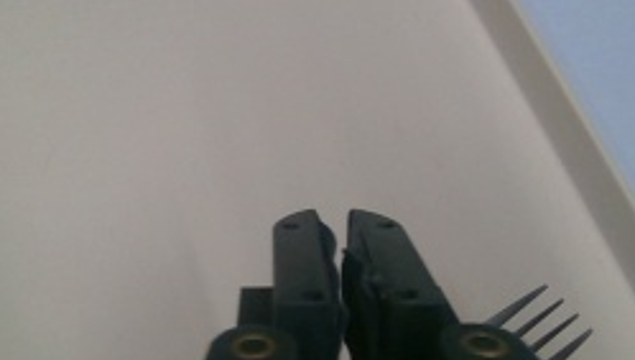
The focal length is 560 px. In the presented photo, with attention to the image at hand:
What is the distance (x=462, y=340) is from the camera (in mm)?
71

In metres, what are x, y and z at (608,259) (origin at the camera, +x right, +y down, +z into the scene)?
(0.094, 0.026, 0.183)

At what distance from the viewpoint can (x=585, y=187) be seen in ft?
0.62

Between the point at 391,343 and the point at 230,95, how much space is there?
137 mm

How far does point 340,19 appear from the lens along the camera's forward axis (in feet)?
0.70

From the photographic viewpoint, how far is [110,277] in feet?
0.54

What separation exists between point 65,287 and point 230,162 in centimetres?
6.5

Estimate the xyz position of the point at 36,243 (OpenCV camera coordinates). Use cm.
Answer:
(-8.6, 2.0, 16.5)

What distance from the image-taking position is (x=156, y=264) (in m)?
0.17

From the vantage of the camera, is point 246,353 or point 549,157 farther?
point 549,157

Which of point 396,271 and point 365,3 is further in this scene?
point 365,3

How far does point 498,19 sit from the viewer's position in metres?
0.21

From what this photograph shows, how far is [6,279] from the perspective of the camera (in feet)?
0.52

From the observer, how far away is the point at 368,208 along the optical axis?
0.18 m

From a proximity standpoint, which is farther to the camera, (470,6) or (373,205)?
(470,6)

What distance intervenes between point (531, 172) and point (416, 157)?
1.56 inches

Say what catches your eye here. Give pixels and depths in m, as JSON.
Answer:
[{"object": "fork", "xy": [524, 305], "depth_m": 0.174}]
